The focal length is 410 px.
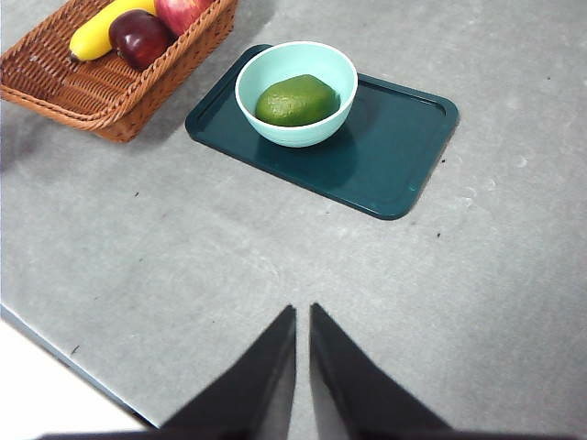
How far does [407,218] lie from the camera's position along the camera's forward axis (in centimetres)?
38.8

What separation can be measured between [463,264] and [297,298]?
14.7 centimetres

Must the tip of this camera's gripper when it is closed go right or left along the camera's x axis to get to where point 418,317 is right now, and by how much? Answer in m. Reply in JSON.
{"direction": "right", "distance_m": 0.096}

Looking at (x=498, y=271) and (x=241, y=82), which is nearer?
(x=498, y=271)

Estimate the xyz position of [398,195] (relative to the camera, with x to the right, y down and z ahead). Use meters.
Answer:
(0.094, -0.022, 0.396)

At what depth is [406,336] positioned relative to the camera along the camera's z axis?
1.092ft

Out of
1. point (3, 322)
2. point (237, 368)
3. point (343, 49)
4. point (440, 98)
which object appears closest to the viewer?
point (237, 368)

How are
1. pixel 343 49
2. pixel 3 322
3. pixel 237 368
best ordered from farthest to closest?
1. pixel 343 49
2. pixel 3 322
3. pixel 237 368

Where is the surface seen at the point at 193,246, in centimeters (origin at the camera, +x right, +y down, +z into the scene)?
(-10.1, 2.6, 39.3)

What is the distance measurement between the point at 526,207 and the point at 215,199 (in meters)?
0.296

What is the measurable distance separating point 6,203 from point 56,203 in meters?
0.057

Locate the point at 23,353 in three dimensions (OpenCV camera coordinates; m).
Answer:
(-0.237, 0.115, 0.354)

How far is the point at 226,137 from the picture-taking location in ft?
1.502

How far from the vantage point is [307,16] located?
558 mm

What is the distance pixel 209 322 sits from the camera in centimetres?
35.4

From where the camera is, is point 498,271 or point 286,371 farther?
point 498,271

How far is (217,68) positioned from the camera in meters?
0.521

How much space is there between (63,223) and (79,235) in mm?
25

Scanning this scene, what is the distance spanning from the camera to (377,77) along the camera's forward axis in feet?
1.595

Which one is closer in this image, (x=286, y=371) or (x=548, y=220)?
(x=286, y=371)

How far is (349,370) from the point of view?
0.274ft

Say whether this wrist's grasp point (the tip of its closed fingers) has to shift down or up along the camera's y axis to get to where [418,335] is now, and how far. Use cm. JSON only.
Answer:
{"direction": "down", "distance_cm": 6.4}

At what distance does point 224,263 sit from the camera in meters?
0.381

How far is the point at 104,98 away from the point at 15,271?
0.727 feet

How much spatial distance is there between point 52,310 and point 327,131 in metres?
0.300

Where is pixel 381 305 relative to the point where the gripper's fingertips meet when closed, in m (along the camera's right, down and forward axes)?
(0.066, 0.044, 0.225)

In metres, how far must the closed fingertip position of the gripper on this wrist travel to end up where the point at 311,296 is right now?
0.238
